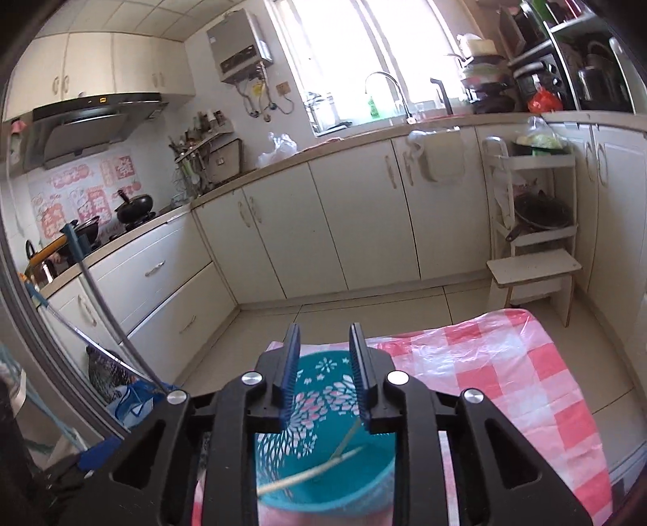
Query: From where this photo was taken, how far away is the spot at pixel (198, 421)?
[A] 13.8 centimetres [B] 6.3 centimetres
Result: [B] 6.3 centimetres
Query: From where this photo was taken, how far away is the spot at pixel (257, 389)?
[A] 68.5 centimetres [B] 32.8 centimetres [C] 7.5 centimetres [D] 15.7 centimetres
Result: [C] 7.5 centimetres
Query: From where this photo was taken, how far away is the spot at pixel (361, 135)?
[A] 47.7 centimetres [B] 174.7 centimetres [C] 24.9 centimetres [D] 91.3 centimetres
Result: [D] 91.3 centimetres
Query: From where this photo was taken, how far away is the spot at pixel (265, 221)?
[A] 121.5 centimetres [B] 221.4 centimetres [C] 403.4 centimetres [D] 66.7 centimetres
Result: [A] 121.5 centimetres
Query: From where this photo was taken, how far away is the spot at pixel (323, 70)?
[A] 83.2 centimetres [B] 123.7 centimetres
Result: [B] 123.7 centimetres
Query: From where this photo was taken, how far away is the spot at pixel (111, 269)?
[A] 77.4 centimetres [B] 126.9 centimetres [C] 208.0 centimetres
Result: [A] 77.4 centimetres
